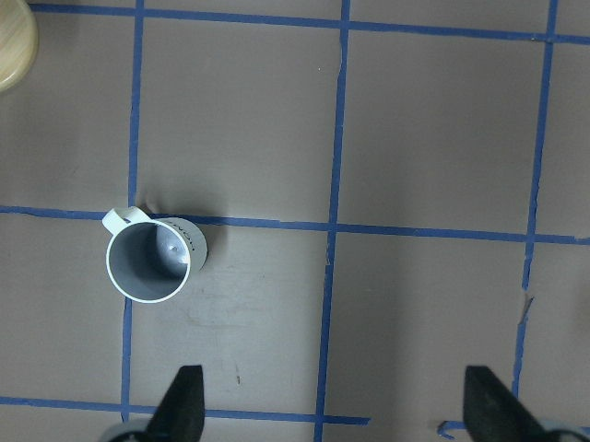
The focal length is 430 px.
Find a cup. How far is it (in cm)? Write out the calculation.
Location: (154, 255)
Opposite edges: (106, 255), (206, 255)
Size in the image = 206 - 106 = 100 px
True size ~ 11.2 cm
Depth = focal length * true size / size in the image = 430 * 11.2 / 100 = 48.2 cm
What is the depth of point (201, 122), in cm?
51.2
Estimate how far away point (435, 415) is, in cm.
53.3
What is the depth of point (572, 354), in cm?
53.0
